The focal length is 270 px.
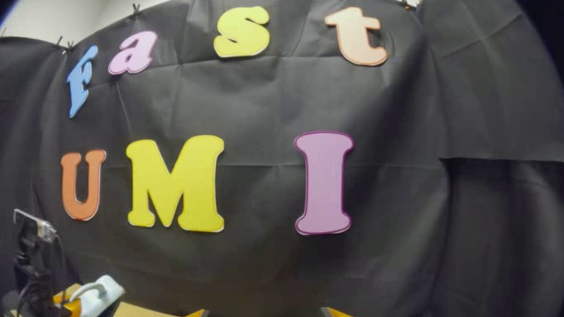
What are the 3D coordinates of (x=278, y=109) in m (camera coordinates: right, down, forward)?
(-0.008, -0.164, 0.778)

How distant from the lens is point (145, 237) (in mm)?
771

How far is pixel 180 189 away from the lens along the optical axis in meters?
0.771

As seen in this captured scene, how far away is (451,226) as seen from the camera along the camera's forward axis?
74.8cm

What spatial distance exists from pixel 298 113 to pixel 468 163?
559mm

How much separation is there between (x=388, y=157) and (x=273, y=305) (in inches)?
24.40

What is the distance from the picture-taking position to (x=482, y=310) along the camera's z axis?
20.60 inches

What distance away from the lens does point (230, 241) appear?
0.743 metres

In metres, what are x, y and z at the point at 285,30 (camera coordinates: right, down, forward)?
(0.020, -0.488, 0.812)

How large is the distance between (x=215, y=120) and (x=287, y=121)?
20.9cm

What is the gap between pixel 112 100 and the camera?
841mm

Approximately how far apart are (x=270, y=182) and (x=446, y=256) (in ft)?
2.123

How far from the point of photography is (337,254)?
28.48 inches

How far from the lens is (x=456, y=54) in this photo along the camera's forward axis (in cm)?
70.2

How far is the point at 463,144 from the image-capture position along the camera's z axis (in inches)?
27.86

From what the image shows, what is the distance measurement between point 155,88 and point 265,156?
463mm

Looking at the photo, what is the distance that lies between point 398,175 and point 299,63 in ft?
1.560

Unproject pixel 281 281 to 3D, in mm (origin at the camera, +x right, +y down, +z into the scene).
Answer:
(4, 408, 722)
